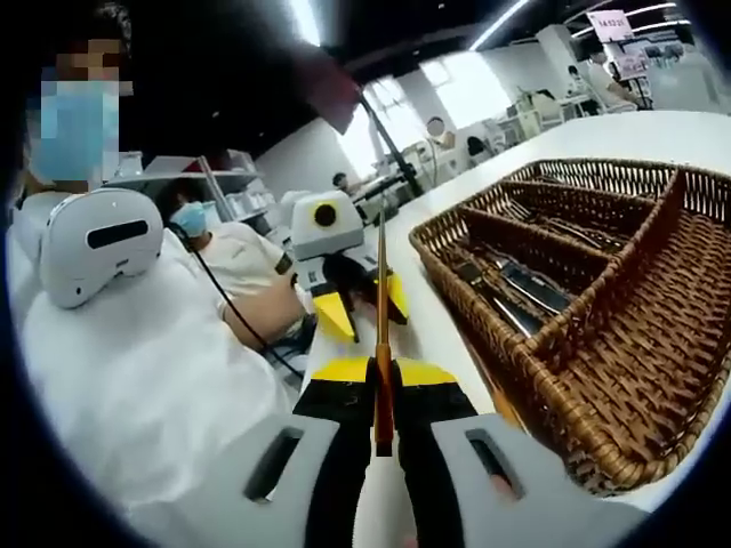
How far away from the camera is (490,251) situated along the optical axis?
0.258m

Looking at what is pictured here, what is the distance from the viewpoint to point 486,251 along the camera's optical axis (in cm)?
26.4

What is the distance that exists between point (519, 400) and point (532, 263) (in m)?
0.131

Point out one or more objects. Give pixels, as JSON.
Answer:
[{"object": "person", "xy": [137, 365]}, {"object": "utensil", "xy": [382, 297]}, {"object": "basket", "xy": [503, 365]}]

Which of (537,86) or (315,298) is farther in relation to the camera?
(537,86)

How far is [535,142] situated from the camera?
653mm

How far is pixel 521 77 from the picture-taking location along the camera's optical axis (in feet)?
9.598

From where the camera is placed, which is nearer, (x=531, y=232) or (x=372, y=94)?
(x=531, y=232)

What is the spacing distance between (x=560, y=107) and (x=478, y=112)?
59.24 inches

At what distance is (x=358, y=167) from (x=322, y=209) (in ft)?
11.506

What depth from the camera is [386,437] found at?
8.3cm

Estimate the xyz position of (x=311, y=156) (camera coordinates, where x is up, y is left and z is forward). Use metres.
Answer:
(1.566, 1.056, 3.472)

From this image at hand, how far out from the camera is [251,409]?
181 millimetres

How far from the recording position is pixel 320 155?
3.463 metres

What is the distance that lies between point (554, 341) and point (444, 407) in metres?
0.070

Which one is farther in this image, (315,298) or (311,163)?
(311,163)

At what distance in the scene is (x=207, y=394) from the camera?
158mm

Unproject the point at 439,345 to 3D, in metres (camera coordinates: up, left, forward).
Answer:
(-0.076, -0.051, 0.193)
